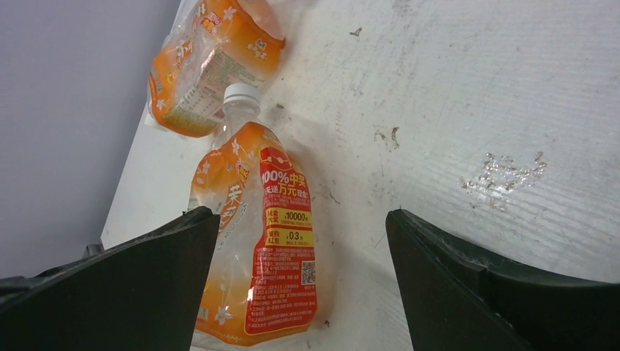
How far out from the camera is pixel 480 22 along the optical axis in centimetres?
17.6

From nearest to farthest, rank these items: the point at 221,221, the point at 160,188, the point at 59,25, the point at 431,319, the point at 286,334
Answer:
the point at 431,319, the point at 286,334, the point at 221,221, the point at 160,188, the point at 59,25

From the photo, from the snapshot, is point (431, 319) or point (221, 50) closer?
point (431, 319)

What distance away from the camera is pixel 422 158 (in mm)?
184

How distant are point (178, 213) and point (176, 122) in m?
0.131

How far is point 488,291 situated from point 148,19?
0.668 meters

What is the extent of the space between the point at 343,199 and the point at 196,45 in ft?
0.639

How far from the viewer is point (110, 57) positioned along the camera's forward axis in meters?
0.550

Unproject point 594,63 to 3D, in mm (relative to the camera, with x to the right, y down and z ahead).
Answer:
(126, -49, 137)

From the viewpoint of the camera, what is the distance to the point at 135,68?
58.0 centimetres

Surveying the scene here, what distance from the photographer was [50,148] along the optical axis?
0.541 metres

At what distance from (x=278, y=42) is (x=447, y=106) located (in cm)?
17.1

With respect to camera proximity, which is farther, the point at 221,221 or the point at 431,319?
the point at 221,221

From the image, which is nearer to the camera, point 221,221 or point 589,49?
point 589,49

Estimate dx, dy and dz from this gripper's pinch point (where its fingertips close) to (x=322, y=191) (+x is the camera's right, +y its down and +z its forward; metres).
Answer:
(0.014, -0.006, 0.083)

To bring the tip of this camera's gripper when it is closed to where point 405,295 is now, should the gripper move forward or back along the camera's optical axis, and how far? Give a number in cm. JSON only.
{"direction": "back", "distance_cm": 2.4}

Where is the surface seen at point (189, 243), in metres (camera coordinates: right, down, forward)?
(-0.043, 0.025, 0.117)

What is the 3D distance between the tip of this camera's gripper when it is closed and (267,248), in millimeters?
41

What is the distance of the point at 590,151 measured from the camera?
0.132 meters

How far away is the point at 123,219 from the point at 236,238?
1.405 ft

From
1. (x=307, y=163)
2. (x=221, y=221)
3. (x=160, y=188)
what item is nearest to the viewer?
(x=221, y=221)

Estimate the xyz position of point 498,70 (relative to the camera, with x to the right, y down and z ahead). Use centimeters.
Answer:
(10.0, -5.5, 16.4)

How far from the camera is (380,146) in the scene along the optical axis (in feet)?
0.676

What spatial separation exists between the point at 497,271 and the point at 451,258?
0.52 inches

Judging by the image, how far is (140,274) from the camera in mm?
82

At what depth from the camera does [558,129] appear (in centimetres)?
14.2

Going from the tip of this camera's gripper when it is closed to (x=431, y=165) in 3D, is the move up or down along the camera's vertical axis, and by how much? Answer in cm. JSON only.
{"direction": "up", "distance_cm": 2.4}
